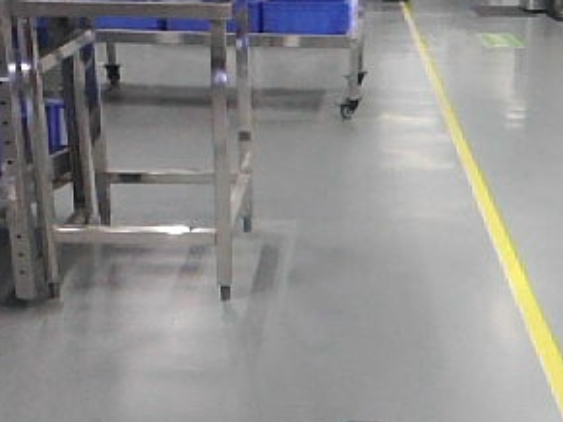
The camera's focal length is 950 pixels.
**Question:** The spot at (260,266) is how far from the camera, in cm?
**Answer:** 279.1 cm.

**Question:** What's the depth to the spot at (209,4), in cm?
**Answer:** 232.1 cm.

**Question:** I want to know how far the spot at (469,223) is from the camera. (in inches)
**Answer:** 124.2 in.

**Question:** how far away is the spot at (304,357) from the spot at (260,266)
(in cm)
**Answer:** 59.7 cm.

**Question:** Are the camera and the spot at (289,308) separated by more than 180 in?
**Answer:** No.

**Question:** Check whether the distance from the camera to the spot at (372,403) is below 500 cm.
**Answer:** Yes.

